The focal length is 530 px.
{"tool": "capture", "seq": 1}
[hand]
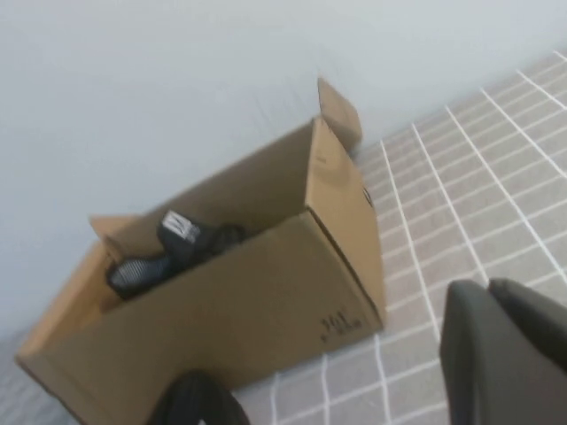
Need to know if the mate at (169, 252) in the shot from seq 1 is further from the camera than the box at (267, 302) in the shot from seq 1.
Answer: yes
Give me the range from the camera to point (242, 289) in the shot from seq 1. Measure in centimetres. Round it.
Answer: ~42 centimeters
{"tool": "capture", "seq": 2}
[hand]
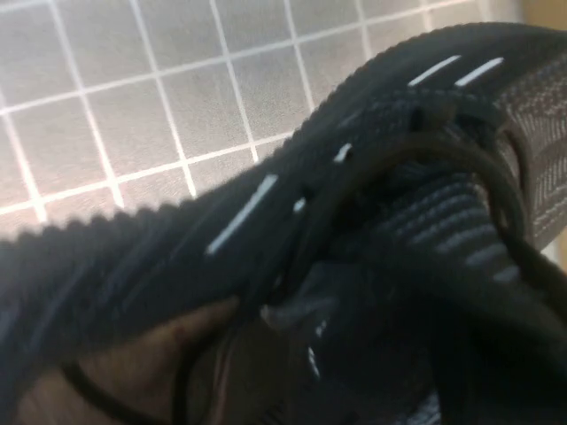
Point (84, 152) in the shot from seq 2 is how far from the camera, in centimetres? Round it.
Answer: ~28 centimeters
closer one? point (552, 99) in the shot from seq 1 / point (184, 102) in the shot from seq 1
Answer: point (552, 99) in the shot from seq 1
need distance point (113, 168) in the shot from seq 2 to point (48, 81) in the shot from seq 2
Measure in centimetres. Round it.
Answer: ~5 centimeters
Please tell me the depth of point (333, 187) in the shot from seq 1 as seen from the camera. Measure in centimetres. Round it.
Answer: ~47 centimeters
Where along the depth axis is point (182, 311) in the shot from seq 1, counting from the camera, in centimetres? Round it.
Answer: ~44 centimeters
